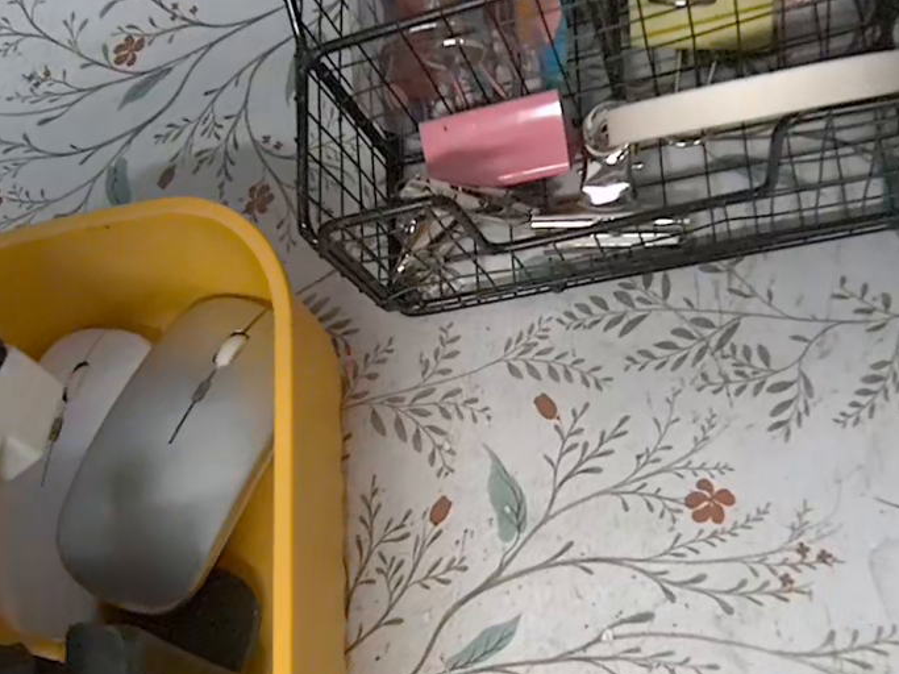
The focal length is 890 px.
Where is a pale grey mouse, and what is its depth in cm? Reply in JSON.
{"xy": [177, 458], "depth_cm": 30.3}
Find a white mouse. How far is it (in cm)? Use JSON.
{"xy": [36, 595], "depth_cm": 32.1}
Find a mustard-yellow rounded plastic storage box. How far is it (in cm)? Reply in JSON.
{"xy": [124, 266], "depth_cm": 31.0}
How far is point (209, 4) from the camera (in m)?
0.407
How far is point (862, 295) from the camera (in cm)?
29.4
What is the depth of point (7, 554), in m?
0.321
